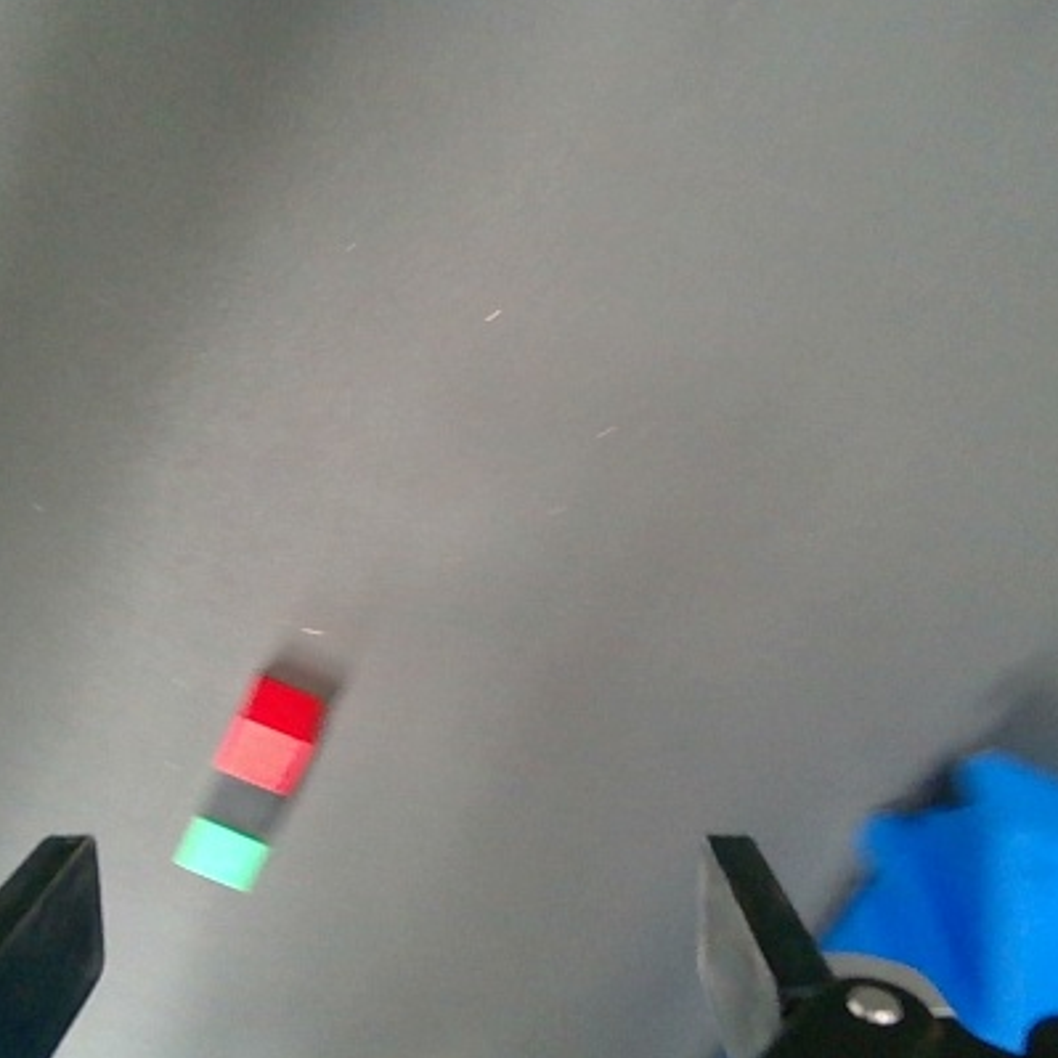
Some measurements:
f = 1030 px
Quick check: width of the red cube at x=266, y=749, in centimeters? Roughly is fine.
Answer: 4
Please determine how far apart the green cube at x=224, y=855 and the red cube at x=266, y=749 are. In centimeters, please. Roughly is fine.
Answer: 10
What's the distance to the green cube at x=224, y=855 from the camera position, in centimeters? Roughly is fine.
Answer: 54
